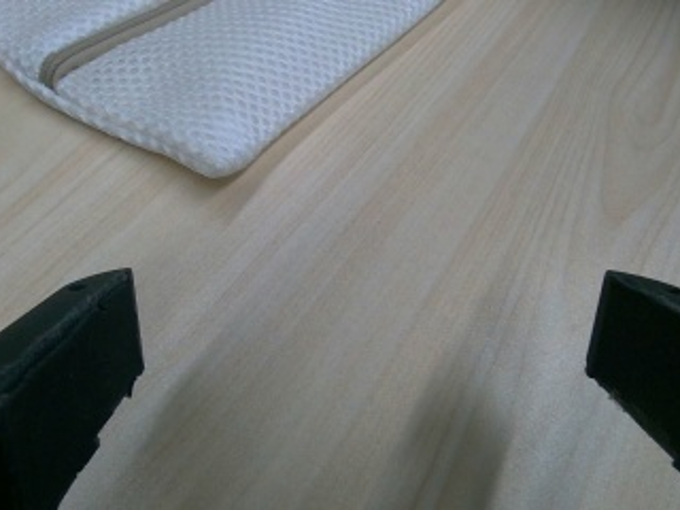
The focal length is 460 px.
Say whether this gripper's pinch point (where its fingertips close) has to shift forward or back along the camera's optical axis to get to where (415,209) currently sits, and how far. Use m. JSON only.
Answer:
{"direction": "forward", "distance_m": 0.030}

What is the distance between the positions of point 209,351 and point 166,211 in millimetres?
45

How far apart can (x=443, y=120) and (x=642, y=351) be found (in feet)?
0.349

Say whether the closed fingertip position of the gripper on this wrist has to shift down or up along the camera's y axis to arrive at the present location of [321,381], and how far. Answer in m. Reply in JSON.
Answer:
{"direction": "down", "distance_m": 0.024}

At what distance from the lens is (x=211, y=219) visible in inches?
5.26

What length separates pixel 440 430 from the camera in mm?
113

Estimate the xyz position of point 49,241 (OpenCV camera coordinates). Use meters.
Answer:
(-0.081, -0.004, 0.125)

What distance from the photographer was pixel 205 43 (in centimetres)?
16.5

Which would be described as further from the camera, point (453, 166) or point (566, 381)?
point (453, 166)

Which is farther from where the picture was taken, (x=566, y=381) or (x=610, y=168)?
(x=610, y=168)

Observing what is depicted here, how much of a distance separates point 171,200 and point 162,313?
0.036 m

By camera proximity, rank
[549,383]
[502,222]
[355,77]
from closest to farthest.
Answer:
[549,383], [502,222], [355,77]

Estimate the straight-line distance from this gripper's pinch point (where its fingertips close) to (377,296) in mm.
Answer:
16

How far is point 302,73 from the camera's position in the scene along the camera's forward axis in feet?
0.541

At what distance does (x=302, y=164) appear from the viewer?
147 mm

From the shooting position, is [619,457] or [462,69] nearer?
[619,457]

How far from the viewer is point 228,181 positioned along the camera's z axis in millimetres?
141

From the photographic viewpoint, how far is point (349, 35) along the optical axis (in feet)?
0.589

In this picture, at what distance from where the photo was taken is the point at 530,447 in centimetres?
11.4

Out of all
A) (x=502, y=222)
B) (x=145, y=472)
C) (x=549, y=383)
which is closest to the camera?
(x=145, y=472)

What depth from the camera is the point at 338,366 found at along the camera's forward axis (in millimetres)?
118

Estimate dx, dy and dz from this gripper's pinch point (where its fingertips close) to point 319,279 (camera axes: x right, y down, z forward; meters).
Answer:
(-0.011, -0.001, 0.015)

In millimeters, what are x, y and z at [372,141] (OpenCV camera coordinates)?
(11, -38, 155)

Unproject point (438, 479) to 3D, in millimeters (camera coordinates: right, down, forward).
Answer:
(23, 52, 108)

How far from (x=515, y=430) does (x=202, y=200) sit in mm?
105

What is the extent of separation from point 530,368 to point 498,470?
0.028 m

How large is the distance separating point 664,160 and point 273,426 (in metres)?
0.160
